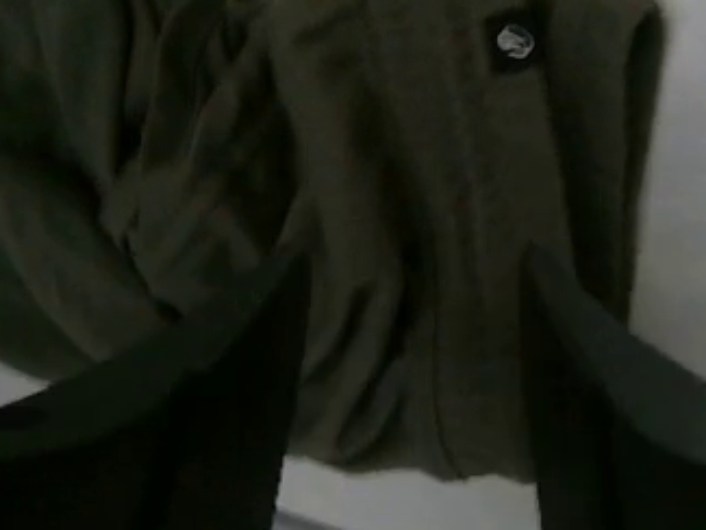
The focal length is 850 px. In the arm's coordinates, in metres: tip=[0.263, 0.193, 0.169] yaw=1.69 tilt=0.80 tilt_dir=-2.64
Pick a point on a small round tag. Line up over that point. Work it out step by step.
Small round tag: at (509, 40)
Spot straight below the gripper: (577, 157)
Offset right in the image ~ -0.019 m
Offset up in the image ~ 0.036 m
Image right, in the arm's axes = (cos(yaw), sin(yaw)) = (cos(1.69), sin(1.69)) = (-0.119, 0.993)
Image up, in the arm's axes = (-sin(yaw), cos(yaw)) = (-0.993, -0.119)
Move = offset right * image right + offset up * image up = -0.019 * (-0.119, 0.993) + 0.036 * (-0.993, -0.119) = (-0.033, -0.023) m
Target = tip + move = (0.263, 0.193) + (-0.033, -0.023) = (0.230, 0.170) m
Distance to move = sqrt((-0.033)**2 + (-0.023)**2) = 0.040 m
Lined up before moving (within 0.02 m)? 0.040 >= 0.02, so no
